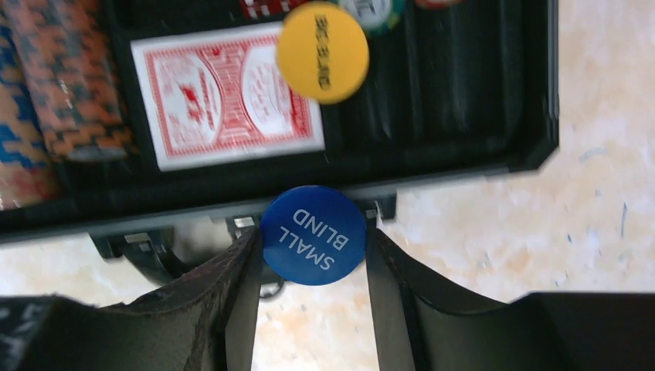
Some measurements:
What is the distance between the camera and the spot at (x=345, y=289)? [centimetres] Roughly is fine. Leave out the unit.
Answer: 23
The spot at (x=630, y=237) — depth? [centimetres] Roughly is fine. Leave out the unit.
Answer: 23
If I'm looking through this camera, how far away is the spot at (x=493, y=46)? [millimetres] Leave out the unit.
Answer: 173
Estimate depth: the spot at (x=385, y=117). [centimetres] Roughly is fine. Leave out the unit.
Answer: 19
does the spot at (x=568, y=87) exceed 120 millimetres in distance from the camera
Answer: yes
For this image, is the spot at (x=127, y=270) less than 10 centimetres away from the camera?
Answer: no
